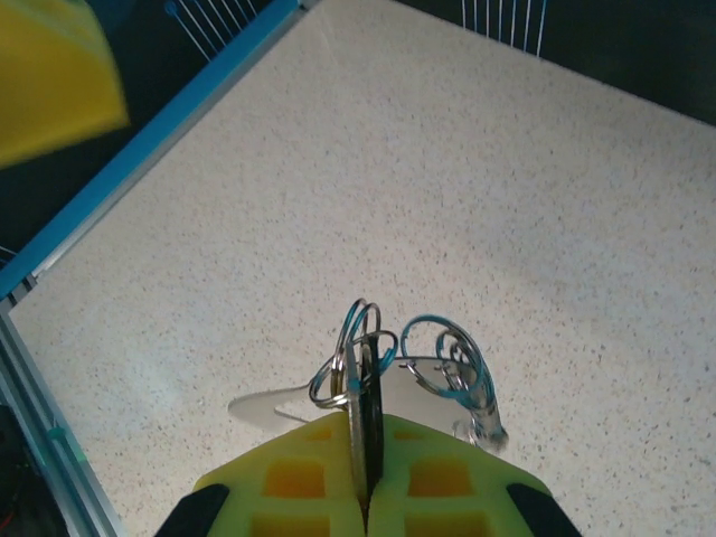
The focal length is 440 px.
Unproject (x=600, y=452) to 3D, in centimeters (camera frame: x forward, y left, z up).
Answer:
(35.8, -19.9, -14.8)

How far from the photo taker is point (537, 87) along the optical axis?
0.507 m

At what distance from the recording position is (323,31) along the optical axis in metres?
0.647

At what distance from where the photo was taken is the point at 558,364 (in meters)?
0.392

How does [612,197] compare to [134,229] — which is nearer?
[612,197]

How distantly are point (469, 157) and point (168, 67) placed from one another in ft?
1.613

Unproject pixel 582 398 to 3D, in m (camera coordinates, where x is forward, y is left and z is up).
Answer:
(0.377, -0.193, -0.109)

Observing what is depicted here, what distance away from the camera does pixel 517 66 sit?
0.526m

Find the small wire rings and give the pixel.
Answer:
(443,357)

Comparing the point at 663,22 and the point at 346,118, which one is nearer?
the point at 663,22

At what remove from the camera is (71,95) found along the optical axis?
11.0 cm

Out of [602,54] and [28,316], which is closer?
[602,54]

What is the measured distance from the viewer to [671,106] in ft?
1.477

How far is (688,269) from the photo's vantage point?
1.286 ft

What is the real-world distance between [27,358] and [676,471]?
0.727m

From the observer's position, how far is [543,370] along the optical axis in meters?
0.394

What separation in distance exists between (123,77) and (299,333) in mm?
477

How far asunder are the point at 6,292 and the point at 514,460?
0.731m
